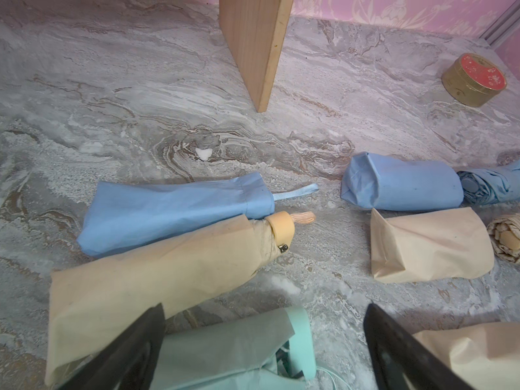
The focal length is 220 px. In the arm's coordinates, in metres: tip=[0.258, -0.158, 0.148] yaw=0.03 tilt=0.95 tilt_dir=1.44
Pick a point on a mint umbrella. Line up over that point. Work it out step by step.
Mint umbrella: pixel (231, 351)
Where the gripper would land: (235, 311)
Gap right in the image: about -0.006 m
Gap up in the image: about -0.024 m
Image right, in the arm's axes = (cos(yaw), sin(yaw)) = (cos(0.03), sin(0.03)) = (1.000, 0.030)
Image up, in the arm's axes = (-sin(yaw), cos(yaw)) = (-0.030, 1.000)
Move = gap right * image right + gap up * image up = -0.006 * (1.000, 0.030) + (-0.024) * (-0.030, 1.000) = (-0.005, -0.024) m
Target = tip + move = (0.258, -0.158) + (-0.005, -0.024) = (0.253, -0.182) m
Distance to move = sqrt((-0.005)^2 + (-0.024)^2) = 0.025 m
Already lined up (within 0.02 m)? 0.025 >= 0.02, so no
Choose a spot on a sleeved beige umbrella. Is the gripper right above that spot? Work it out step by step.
Sleeved beige umbrella: pixel (156, 280)
Where the gripper would land: (235, 311)
Gap right in the image: about -0.064 m
Gap up in the image: about 0.021 m
Image right, in the arm's axes = (cos(yaw), sin(yaw)) = (cos(0.03), sin(0.03)) = (1.000, 0.030)
Image up, in the arm's axes = (-sin(yaw), cos(yaw)) = (-0.030, 1.000)
Move = gap right * image right + gap up * image up = -0.064 * (1.000, 0.030) + 0.021 * (-0.030, 1.000) = (-0.065, 0.019) m
Target = tip + move = (0.258, -0.158) + (-0.065, 0.019) = (0.193, -0.139) m
Distance to move = sqrt((-0.065)^2 + 0.019^2) = 0.068 m
Lined up (within 0.02 m)? 0.068 >= 0.02, so no
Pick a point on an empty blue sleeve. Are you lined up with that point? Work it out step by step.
Empty blue sleeve: pixel (400, 189)
Where the gripper would land: (235, 311)
Gap right in the image: about 0.184 m
Gap up in the image: about 0.120 m
Image right, in the arm's axes = (cos(yaw), sin(yaw)) = (cos(0.03), sin(0.03)) = (1.000, 0.030)
Image up, in the arm's axes = (-sin(yaw), cos(yaw)) = (-0.030, 1.000)
Move = gap right * image right + gap up * image up = 0.184 * (1.000, 0.030) + 0.120 * (-0.030, 1.000) = (0.180, 0.126) m
Target = tip + move = (0.258, -0.158) + (0.180, 0.126) = (0.438, -0.032) m
Distance to move = sqrt(0.180^2 + 0.126^2) = 0.220 m
Lined up (within 0.02 m)? 0.220 >= 0.02, so no
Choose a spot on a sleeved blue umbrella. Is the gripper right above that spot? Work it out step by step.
Sleeved blue umbrella: pixel (174, 216)
Where the gripper would land: (235, 311)
Gap right in the image: about -0.061 m
Gap up in the image: about 0.070 m
Image right, in the arm's axes = (cos(yaw), sin(yaw)) = (cos(0.03), sin(0.03)) = (1.000, 0.030)
Image up, in the arm's axes = (-sin(yaw), cos(yaw)) = (-0.030, 1.000)
Move = gap right * image right + gap up * image up = -0.061 * (1.000, 0.030) + 0.070 * (-0.030, 1.000) = (-0.063, 0.068) m
Target = tip + move = (0.258, -0.158) + (-0.063, 0.068) = (0.195, -0.090) m
Distance to move = sqrt((-0.063)^2 + 0.068^2) = 0.093 m
Lined up (within 0.02 m)? 0.093 >= 0.02, so no
